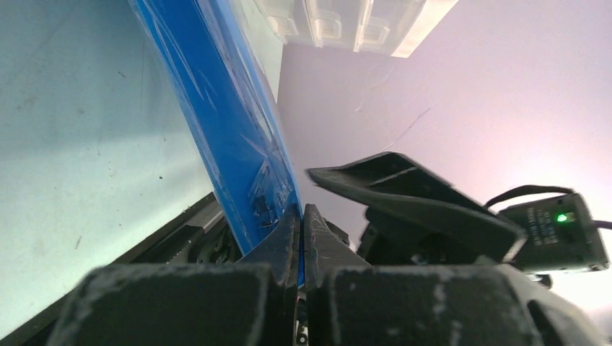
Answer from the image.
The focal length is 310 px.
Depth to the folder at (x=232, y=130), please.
5 in
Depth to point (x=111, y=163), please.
7 in
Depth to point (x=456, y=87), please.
25 in
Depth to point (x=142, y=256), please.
9 in
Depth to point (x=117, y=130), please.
7 in
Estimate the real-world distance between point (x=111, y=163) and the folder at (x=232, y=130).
4 in
